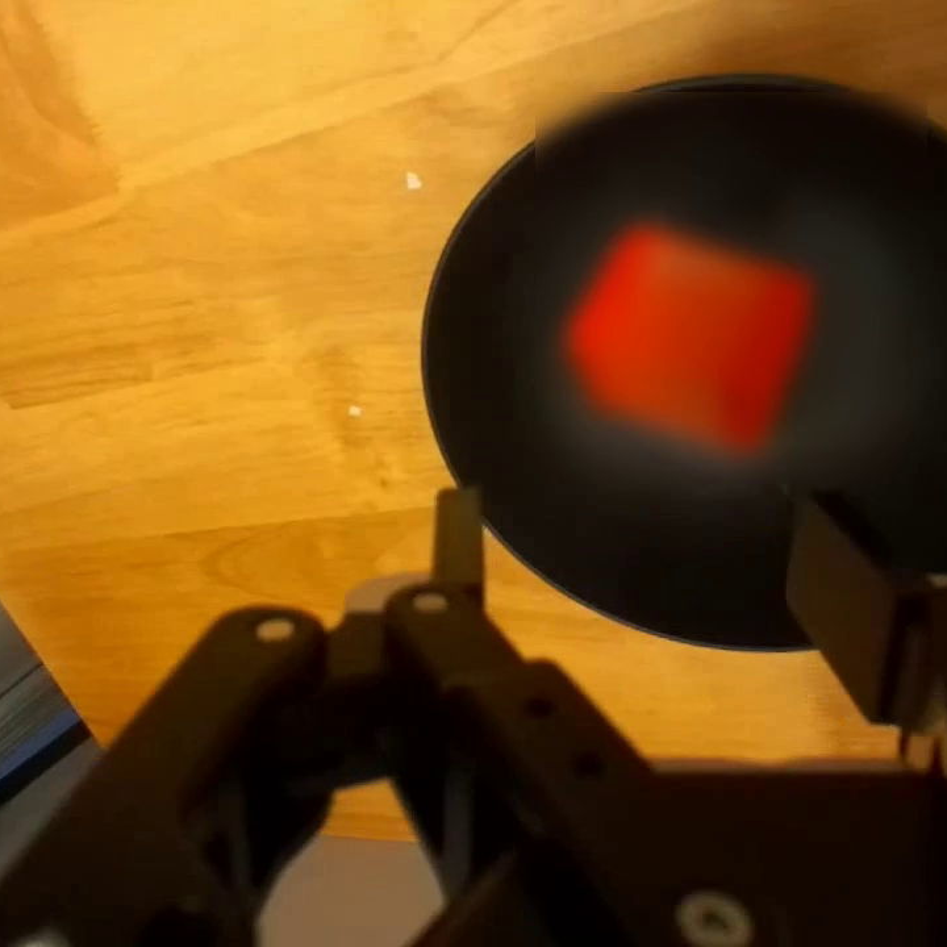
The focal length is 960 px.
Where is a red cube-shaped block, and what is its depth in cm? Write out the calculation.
Location: (693, 341)
Opposite edges: (580, 300), (795, 373)
Apparent size = sqrt((795 - 580)^2 + (373 - 300)^2) = 227 px
Real size ≈ 7.0 cm
Distance = focal length * real size / apparent size = 960 * 7.0 / 227 = 29.6 cm
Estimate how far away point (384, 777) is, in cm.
12.1
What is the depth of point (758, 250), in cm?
27.6
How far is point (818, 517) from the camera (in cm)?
15.7
